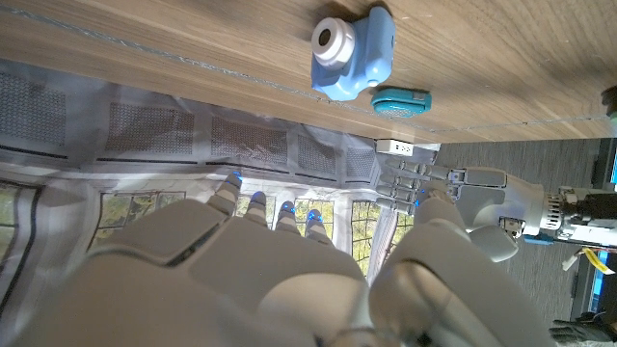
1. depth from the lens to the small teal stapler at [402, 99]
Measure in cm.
32.4 centimetres.
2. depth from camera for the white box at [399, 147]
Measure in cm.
84.9 centimetres.
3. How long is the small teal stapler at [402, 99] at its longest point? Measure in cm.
9.0 centimetres.
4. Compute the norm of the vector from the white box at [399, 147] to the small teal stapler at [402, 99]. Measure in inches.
22.3 inches.
